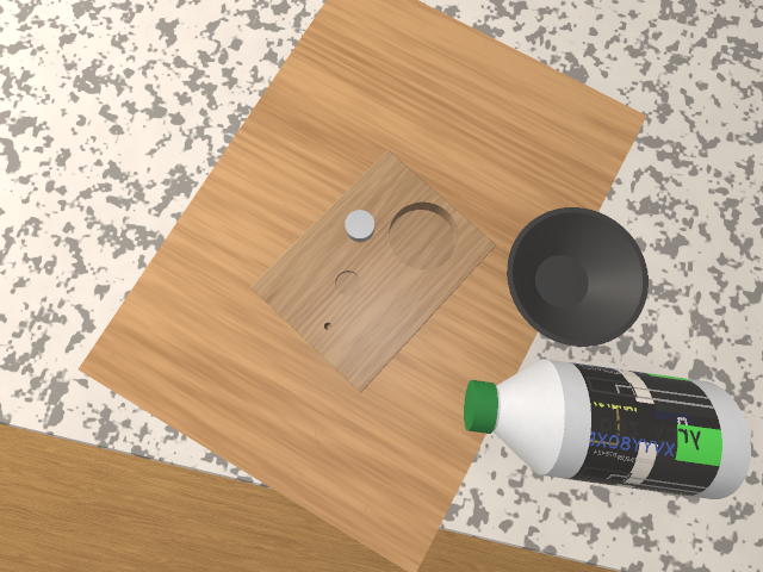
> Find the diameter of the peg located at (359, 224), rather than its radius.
2.0 centimeters.
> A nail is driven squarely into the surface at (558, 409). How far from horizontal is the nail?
53°.
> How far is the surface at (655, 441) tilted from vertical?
86°.
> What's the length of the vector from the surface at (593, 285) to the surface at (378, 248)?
15.3 centimeters.
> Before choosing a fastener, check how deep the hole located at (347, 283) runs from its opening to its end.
0.5 centimeters.
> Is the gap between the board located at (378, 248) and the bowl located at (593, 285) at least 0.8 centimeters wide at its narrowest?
Yep.
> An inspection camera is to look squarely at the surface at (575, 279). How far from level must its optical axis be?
90°.
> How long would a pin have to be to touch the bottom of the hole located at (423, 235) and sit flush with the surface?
1.6 centimeters.
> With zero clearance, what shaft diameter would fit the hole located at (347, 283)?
1.7 centimeters.
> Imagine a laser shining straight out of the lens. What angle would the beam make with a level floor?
81°.
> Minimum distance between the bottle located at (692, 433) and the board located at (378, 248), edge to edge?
4.5 centimeters.
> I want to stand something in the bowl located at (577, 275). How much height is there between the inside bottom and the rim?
2.4 centimeters.
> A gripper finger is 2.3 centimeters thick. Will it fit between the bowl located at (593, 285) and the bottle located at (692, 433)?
Nope.
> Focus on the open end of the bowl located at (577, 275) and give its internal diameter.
8.5 centimeters.
